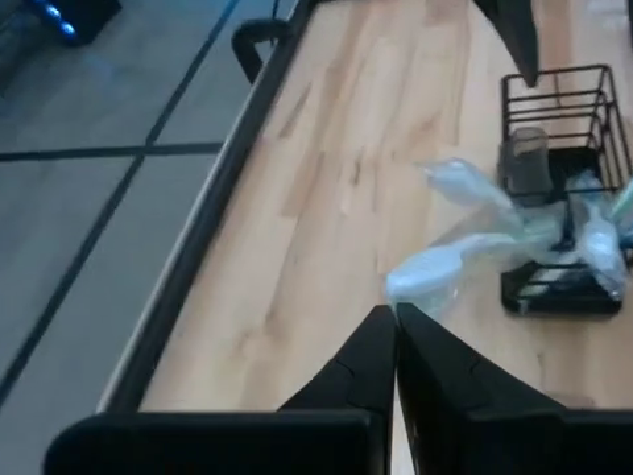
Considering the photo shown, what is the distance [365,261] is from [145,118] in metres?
2.370

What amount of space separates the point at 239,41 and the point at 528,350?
1.864 feet

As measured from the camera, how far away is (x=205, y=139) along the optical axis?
6.961ft

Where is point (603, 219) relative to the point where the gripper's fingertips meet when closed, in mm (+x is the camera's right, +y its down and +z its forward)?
(131, -30, 104)

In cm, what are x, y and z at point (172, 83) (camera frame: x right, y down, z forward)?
(-82.6, -88.7, 255.3)

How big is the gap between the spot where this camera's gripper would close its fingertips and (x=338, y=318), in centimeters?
26.3

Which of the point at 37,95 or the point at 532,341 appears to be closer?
the point at 532,341

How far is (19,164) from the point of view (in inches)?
103.69

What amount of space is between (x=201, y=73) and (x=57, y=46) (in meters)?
1.682

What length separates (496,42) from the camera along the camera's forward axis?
1.595ft

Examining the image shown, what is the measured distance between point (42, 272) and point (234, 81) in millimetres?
1300

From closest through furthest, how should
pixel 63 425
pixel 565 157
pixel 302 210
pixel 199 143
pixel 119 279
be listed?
1. pixel 565 157
2. pixel 302 210
3. pixel 63 425
4. pixel 119 279
5. pixel 199 143

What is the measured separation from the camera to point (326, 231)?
0.423 m

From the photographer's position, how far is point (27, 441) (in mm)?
1531

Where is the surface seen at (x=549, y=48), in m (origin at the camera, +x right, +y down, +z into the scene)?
(0.259, -0.211, 0.451)

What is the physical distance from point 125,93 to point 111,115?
0.197 meters

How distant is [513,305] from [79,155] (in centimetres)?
264.4

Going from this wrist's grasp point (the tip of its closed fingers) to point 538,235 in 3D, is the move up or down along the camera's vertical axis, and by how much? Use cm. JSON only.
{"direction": "up", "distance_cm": 2.1}

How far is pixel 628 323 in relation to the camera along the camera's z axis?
10.97 inches

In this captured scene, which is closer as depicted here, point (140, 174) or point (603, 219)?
point (603, 219)

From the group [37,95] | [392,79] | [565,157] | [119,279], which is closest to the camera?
[565,157]

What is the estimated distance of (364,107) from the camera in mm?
506

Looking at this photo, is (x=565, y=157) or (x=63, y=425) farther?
(x=63, y=425)

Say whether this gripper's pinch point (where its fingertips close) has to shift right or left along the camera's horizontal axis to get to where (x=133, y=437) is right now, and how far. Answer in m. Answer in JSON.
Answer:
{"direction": "left", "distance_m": 0.036}

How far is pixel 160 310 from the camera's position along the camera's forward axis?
422 mm

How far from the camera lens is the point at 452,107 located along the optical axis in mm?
454

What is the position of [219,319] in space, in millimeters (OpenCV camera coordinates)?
(-90, 77, 410)
